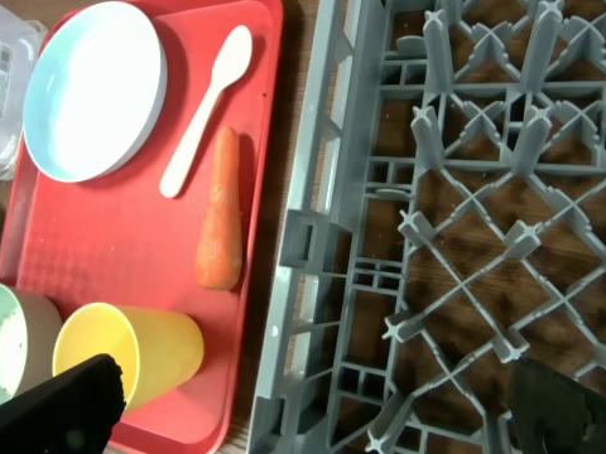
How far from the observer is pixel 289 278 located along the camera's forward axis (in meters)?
0.205

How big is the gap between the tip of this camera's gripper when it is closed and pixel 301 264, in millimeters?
124

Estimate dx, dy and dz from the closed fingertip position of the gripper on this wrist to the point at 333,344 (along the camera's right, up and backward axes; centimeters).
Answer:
(1.9, -4.6, -18.5)

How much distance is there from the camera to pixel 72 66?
0.439m

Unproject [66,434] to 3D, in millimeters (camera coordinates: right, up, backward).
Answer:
(-44, -39, -77)

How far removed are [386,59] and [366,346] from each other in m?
0.203

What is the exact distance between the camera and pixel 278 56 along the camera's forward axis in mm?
332

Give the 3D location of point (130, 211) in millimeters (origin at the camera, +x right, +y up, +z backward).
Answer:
(-159, 15, -384)

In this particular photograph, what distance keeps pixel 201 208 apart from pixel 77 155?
6.46 inches

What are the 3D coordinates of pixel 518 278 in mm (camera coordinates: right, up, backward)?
(135, -32, -251)

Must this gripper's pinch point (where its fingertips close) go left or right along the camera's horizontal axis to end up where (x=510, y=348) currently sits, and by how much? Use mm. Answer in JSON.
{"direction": "right", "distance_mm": 85}

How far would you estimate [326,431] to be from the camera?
26.7 centimetres

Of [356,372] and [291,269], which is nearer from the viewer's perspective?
[291,269]

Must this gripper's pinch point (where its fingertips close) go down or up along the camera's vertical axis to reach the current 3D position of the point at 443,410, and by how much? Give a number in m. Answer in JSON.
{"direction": "down", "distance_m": 0.081}

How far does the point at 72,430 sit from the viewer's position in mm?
79

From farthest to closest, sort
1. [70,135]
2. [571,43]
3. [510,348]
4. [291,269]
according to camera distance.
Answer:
1. [70,135]
2. [571,43]
3. [291,269]
4. [510,348]

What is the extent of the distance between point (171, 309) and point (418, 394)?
210 mm

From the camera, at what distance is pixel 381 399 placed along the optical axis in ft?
0.856

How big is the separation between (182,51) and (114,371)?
36.1cm

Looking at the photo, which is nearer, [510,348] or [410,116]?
[510,348]

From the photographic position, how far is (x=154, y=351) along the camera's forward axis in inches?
10.55

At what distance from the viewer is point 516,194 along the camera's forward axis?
0.845ft

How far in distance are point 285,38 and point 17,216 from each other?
0.336 m

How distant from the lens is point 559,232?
246mm

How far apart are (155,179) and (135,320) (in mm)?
154

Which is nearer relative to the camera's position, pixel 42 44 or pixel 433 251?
pixel 433 251

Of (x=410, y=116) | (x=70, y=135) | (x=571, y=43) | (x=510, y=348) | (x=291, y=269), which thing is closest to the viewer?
(x=510, y=348)
